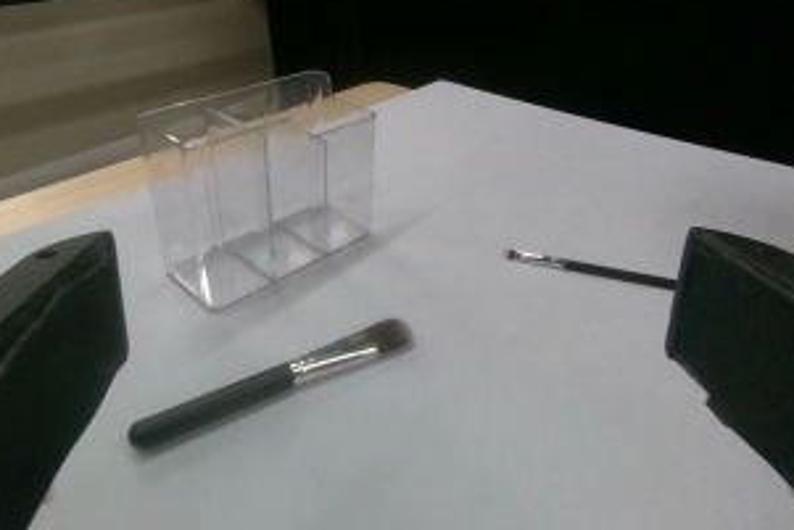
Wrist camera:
[request] What depth does the camera see the silver ferrule at (346, 352) at? Use cm. A rough figure will do. Number only.
[reply] 28
[request] Can you estimate how wide the organizer at (257, 151) actually is? Use cm. A rough figure will do. Number only.
[reply] 13
[request] Order the makeup brush at (381, 338) and the brush handle at (228, 402) by distance to the camera: which is closest?
[reply] brush handle
[request] What's the length of the vector from the organizer at (257, 151) to the silver ferrule at (346, 352)? Use cm. A rough figure will do. Number only.
[reply] 11
[request] Depth to the organizer at (257, 151), please. Use cm. A rough figure will do. Number only.
[reply] 29
